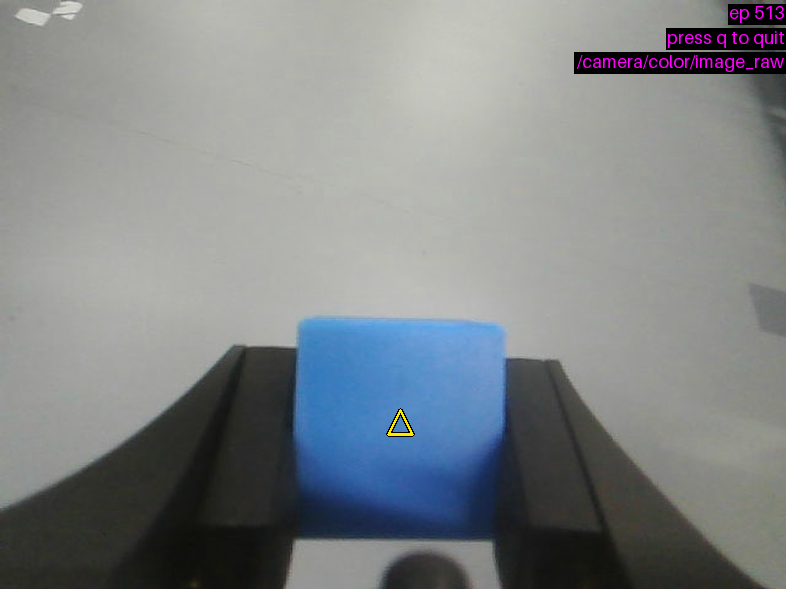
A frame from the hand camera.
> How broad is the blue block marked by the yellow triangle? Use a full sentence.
In reality, the blue block marked by the yellow triangle is 3.3 cm wide.
